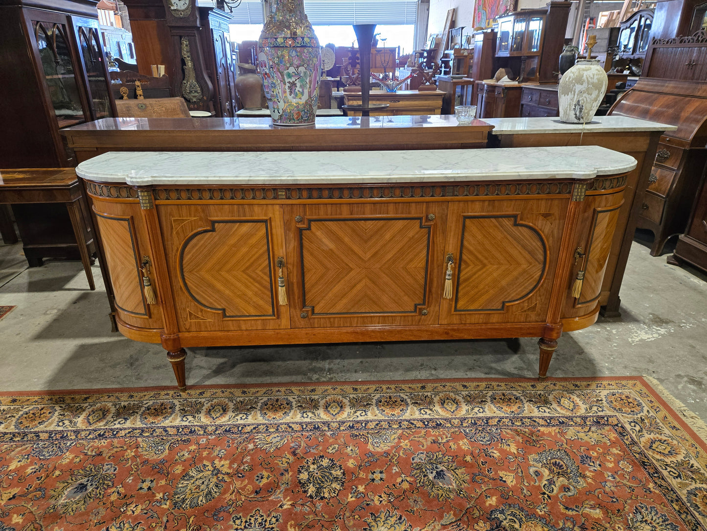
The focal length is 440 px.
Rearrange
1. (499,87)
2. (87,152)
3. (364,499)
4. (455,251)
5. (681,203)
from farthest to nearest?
(499,87) → (681,203) → (87,152) → (455,251) → (364,499)

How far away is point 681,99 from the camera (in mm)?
3363

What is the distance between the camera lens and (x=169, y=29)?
4.82 metres

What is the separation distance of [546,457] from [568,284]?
2.28 ft

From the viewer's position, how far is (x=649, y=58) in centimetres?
390

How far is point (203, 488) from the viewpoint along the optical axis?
1552 millimetres

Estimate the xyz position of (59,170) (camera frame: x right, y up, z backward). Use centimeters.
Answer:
(-192, 62, -290)

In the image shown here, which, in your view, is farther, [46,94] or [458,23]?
[458,23]

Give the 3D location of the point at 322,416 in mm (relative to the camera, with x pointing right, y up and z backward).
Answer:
(-130, -637, -1877)

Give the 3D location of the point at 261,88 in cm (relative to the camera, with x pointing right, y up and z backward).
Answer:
(-62, 119, -300)

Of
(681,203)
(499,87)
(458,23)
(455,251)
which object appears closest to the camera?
(455,251)

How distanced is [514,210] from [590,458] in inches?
38.3

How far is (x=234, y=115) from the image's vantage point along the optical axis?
638 centimetres

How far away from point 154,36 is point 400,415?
4994mm

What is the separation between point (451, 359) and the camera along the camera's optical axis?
7.36ft

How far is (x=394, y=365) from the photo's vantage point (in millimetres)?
2203

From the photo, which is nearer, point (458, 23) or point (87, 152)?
point (87, 152)

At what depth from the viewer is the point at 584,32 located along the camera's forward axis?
602 centimetres

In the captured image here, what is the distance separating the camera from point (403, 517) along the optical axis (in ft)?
4.75

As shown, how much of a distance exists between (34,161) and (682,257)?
4611 millimetres

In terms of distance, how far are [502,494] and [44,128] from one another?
3375 mm

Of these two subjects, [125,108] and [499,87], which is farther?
[499,87]

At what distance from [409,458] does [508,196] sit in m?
1.06
